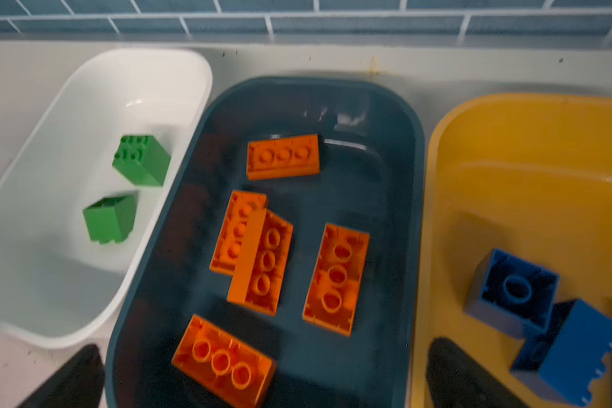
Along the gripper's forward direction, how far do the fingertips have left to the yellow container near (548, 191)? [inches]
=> 5.7
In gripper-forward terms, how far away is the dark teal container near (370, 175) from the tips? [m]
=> 0.184
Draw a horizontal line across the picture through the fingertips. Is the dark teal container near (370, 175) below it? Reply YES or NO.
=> NO
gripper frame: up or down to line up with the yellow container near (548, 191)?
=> down
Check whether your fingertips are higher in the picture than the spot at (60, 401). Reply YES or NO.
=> YES
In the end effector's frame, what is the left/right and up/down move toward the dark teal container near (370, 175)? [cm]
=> 9.4 right and 4.5 down
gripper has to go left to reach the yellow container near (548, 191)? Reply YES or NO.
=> NO
